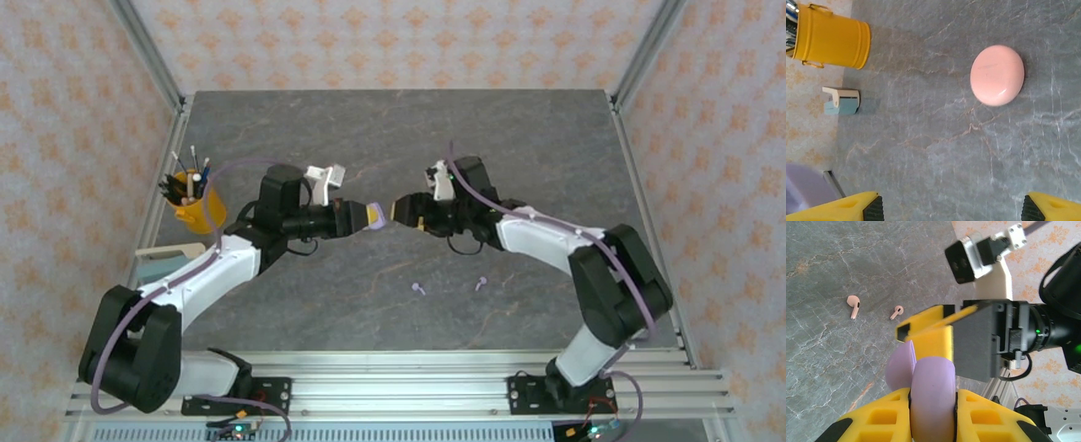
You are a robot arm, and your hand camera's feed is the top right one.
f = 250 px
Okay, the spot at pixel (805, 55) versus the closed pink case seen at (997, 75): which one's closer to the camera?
the closed pink case seen at (997, 75)

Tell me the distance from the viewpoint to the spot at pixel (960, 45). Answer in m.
I'd estimate 0.255 m.

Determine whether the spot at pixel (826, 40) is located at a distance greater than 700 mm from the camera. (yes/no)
no

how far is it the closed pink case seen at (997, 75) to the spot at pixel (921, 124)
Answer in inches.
I'd say 5.7 in.

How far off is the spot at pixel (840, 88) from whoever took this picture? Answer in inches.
About 20.3 in.

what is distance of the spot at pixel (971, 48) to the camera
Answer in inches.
Approximately 9.5 in.

